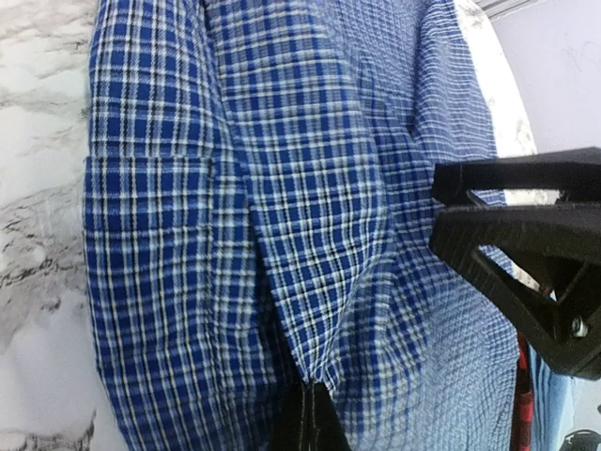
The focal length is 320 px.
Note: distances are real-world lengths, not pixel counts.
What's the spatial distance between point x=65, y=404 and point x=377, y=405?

11.0 centimetres.

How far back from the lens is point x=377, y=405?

10.7 centimetres.

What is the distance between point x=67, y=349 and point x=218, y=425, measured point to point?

5.4 centimetres.

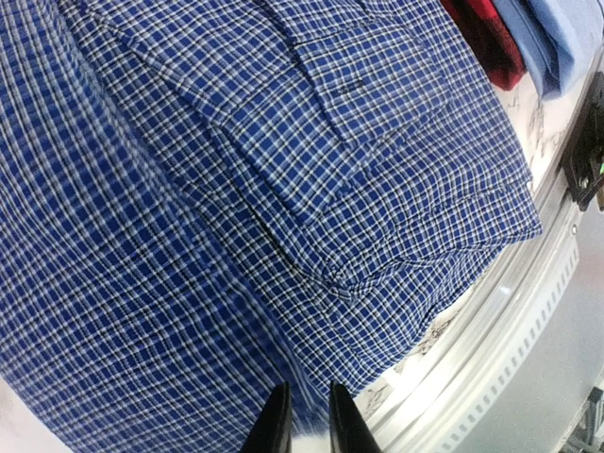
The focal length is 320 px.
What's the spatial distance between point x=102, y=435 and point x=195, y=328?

7.4 centimetres.

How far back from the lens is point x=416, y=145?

13.9 centimetres.

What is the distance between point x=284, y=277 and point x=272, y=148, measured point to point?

5.4 centimetres.

